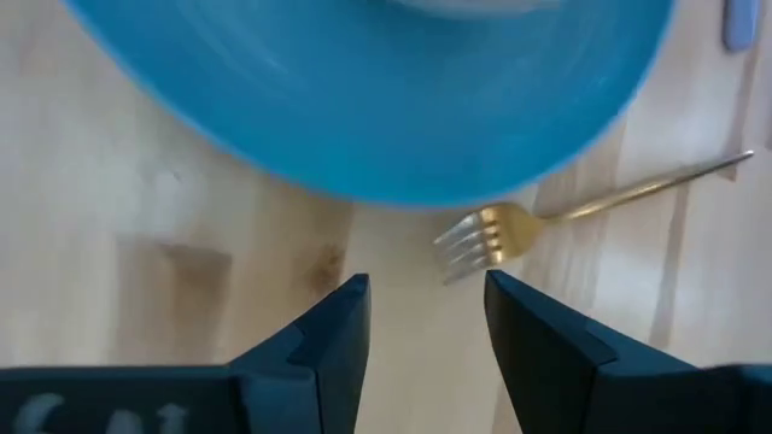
Q1. In a horizontally flipped copy of this image, which side of the gold fork at <495, 234> would the handle at <653, 186> be on, left or right?
A1. Left

Q2. Compared with the handle at <653, 186>, which side edge of the frame is the gold fork at <495, 234> closer to, right or left?
A2. Left

